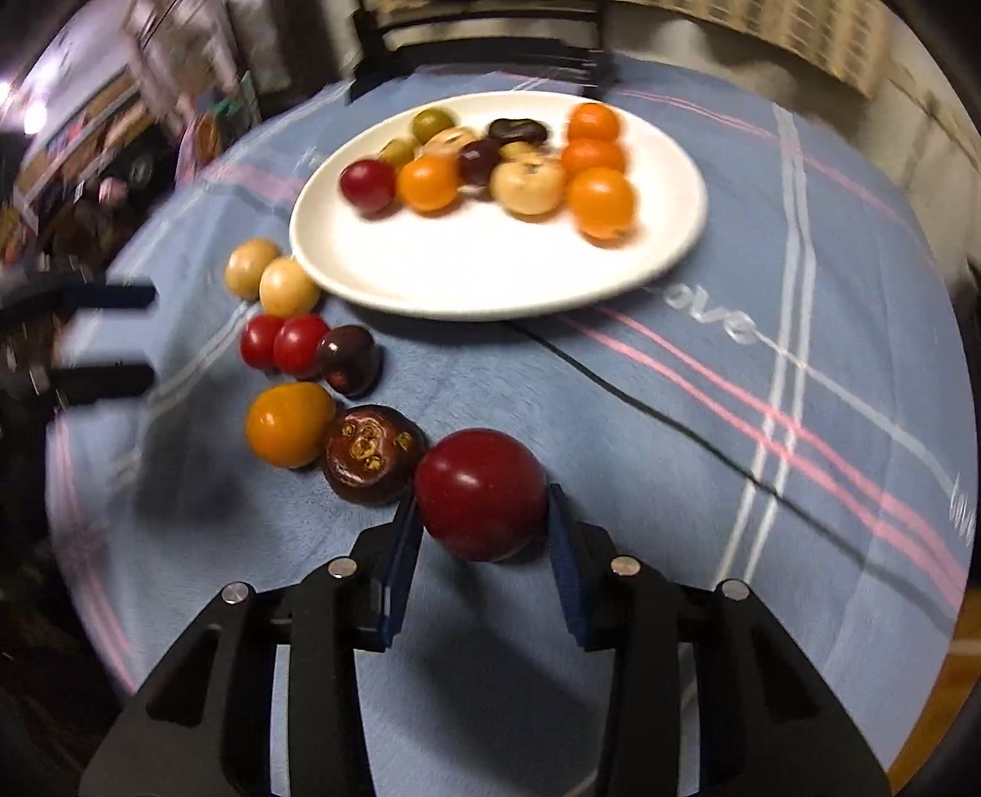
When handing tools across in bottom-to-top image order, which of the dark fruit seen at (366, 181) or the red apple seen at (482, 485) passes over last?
the dark fruit

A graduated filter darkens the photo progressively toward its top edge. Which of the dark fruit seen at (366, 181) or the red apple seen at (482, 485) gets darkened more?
the dark fruit

